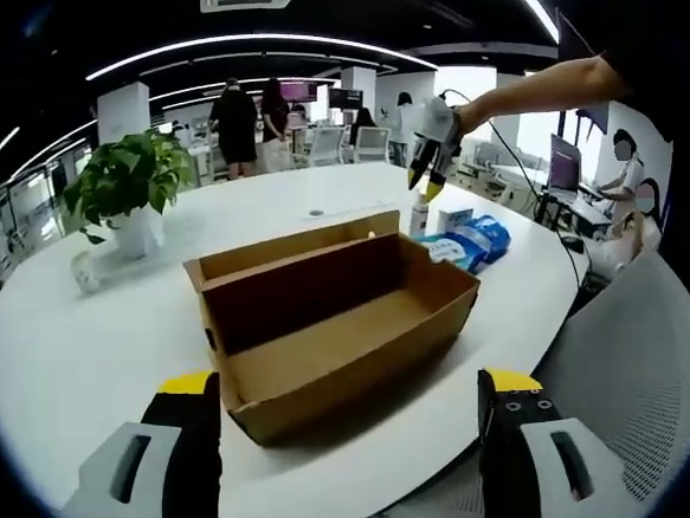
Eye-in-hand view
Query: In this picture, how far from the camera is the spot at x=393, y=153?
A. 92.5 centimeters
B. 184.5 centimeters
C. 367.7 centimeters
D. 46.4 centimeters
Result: C
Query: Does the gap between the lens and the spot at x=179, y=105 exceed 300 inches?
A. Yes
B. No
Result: B
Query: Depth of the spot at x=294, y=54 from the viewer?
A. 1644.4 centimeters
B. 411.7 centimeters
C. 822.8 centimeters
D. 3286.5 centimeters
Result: B
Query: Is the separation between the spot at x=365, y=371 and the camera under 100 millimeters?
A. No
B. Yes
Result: A
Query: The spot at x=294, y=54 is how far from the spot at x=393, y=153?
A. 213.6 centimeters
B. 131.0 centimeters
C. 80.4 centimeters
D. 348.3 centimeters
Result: D
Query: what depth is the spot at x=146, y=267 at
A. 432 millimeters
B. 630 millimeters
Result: A
